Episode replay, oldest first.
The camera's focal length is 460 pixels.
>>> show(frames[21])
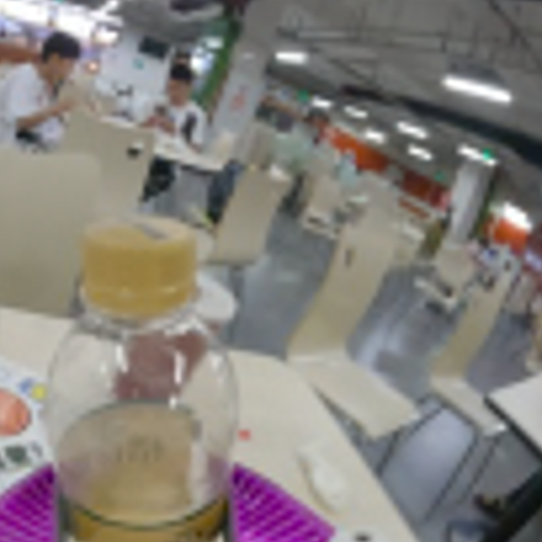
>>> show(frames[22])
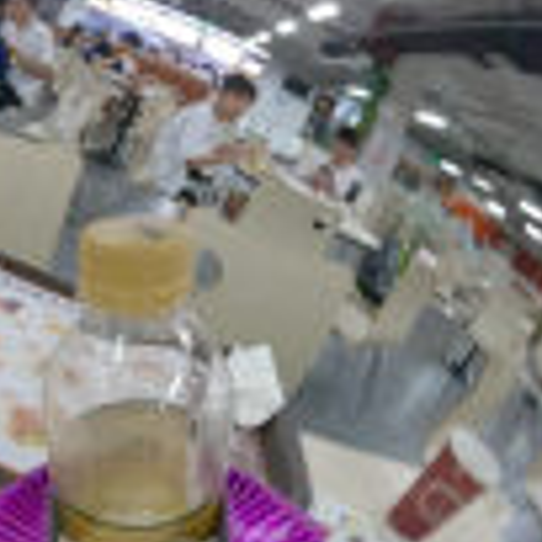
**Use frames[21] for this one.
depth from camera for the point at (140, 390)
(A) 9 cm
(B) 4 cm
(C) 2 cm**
(A) 9 cm

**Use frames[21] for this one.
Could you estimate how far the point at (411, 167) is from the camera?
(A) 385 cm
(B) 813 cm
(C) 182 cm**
(B) 813 cm

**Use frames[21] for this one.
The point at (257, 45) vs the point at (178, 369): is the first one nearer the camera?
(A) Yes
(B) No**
(B) No

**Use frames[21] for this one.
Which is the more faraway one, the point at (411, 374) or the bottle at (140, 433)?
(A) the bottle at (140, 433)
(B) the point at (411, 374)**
(B) the point at (411, 374)

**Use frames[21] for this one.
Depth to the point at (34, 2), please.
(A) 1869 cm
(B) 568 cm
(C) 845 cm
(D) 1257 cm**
(B) 568 cm

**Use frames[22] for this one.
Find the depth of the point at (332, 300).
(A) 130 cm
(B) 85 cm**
(B) 85 cm

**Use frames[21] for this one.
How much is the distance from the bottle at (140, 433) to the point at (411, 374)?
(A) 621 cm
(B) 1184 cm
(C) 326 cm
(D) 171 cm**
(C) 326 cm

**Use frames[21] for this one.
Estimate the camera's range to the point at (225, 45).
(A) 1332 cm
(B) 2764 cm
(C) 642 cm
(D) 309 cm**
(C) 642 cm

